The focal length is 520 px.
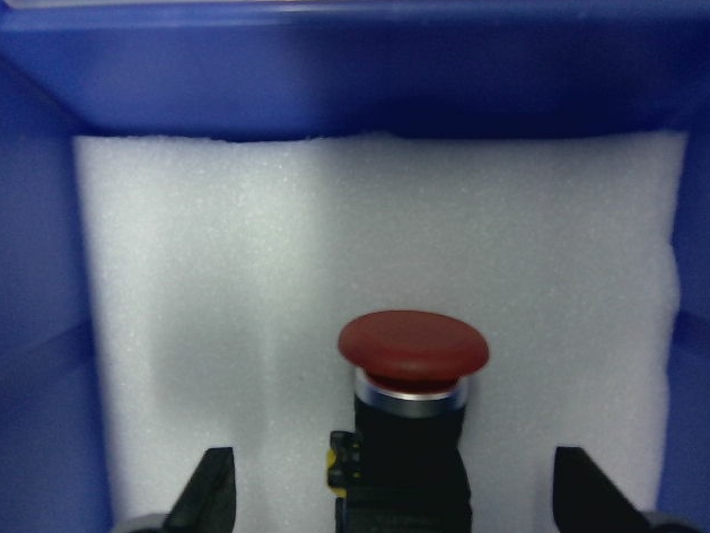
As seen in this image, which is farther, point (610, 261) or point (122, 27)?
point (610, 261)

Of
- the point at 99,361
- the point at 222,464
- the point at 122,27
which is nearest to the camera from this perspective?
the point at 122,27

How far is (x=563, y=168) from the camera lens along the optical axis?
14.8 cm

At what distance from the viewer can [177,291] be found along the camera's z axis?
0.153 m

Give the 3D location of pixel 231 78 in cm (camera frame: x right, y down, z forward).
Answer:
(-3.0, -4.5, 12.7)

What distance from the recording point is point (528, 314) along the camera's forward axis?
15.5 cm

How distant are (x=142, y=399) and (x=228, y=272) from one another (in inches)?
1.86

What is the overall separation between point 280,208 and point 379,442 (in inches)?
2.73

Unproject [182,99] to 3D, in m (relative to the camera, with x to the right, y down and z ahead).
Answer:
(-0.044, -0.043, 0.134)

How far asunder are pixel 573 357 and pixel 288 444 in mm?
91

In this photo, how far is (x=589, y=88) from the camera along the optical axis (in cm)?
13.3

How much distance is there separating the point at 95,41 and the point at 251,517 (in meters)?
0.140

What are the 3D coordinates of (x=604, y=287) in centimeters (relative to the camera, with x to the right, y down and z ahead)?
(7.3, 0.6, 15.3)

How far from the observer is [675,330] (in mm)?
153

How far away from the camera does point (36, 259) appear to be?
5.10 inches

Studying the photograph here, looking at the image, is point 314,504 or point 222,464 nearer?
point 222,464

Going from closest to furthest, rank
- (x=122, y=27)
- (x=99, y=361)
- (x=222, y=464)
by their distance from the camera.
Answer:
(x=122, y=27), (x=222, y=464), (x=99, y=361)

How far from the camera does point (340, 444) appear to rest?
0.146 metres

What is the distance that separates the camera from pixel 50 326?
135 mm

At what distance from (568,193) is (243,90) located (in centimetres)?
9.4

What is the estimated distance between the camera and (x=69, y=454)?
0.142 meters

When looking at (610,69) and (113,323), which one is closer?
(610,69)

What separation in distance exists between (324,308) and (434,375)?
0.044m
